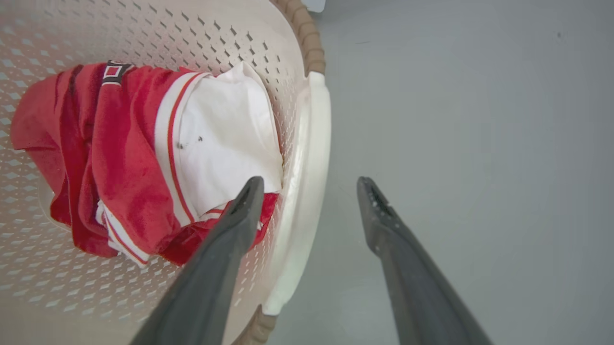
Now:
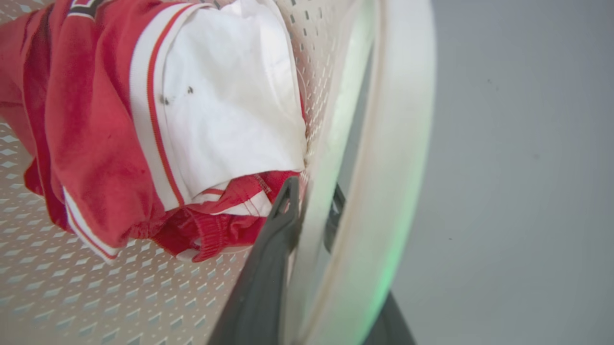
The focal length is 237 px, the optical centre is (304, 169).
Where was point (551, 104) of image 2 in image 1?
[476, 120]
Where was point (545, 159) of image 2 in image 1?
[478, 169]
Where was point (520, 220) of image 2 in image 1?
[464, 226]
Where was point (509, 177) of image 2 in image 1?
[448, 188]
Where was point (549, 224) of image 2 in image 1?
[491, 227]
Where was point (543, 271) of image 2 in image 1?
[492, 272]
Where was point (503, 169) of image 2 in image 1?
[442, 182]
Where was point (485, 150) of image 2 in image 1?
[424, 166]
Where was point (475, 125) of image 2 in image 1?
[412, 145]
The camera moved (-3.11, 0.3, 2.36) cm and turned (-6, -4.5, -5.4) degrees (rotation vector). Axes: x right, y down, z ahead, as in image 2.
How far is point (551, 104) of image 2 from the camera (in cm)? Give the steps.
In image 1: (476, 120)
Lens distortion: too large to triangulate
Depth by eye: about 28.3 cm
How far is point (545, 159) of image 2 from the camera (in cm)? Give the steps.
In image 1: (478, 169)
Lens distortion: too large to triangulate
Depth by eye: about 28.0 cm
